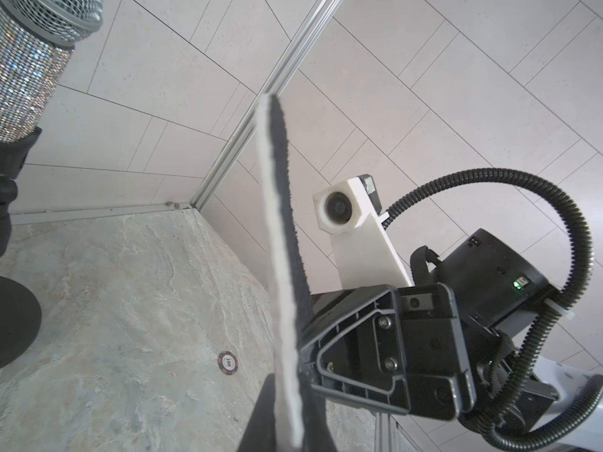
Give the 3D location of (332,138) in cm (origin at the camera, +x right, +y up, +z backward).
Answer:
(7.1, 19.6, -62.4)

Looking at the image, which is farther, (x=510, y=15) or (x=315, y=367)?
(x=510, y=15)

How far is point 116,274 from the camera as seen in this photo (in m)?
0.387

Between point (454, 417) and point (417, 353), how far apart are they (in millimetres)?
29

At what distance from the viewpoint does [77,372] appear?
0.272 m

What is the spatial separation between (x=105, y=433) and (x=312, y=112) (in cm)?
64.5

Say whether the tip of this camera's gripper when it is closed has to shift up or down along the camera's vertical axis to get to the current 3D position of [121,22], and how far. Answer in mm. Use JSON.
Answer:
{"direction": "up", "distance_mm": 295}

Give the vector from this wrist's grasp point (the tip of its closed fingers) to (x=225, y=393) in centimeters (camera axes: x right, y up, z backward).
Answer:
(-11.4, -19.4, -28.9)

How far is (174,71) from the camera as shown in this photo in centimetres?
41.0

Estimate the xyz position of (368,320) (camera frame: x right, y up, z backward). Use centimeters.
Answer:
(3.6, -4.8, -13.8)

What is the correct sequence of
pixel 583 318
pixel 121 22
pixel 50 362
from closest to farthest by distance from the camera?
pixel 50 362
pixel 121 22
pixel 583 318

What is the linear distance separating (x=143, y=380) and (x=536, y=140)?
2.524ft

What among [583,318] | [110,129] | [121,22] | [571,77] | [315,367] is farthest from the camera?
[583,318]

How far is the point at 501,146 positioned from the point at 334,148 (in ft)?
1.094

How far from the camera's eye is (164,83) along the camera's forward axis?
1.339ft

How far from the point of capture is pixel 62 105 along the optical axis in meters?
0.318

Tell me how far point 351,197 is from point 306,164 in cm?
50.3

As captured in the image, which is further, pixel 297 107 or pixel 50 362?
pixel 297 107

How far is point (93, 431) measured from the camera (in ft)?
0.816

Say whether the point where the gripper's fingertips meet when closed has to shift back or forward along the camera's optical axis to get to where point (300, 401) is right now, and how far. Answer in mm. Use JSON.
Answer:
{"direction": "back", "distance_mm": 26}

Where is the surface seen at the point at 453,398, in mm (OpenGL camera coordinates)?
(74, -79, -124)

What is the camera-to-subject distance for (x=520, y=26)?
1.652 ft

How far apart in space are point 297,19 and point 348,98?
0.184 meters

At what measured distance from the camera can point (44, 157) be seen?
1.115ft

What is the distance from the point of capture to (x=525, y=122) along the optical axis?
520 mm

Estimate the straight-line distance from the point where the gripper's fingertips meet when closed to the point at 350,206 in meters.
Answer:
0.108
